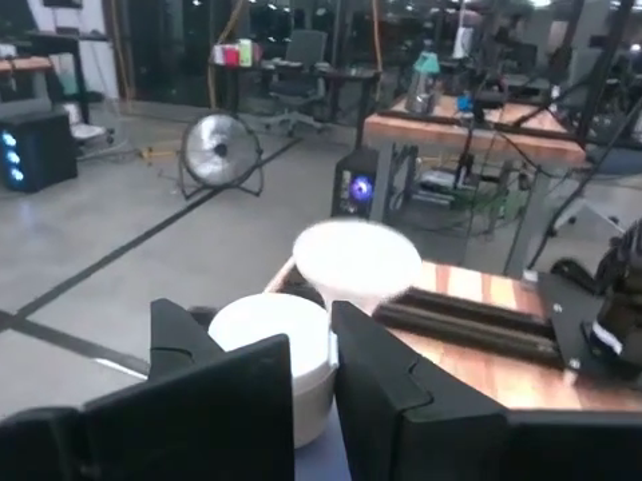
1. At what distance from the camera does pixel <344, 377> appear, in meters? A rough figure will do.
0.09 m
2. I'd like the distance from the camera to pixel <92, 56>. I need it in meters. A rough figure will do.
3.59 m
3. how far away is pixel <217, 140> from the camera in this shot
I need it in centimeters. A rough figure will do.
293 cm
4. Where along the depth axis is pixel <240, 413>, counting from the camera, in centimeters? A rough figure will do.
6 cm
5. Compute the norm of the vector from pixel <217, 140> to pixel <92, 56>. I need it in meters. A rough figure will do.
1.67 m
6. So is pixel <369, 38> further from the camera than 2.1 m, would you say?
yep
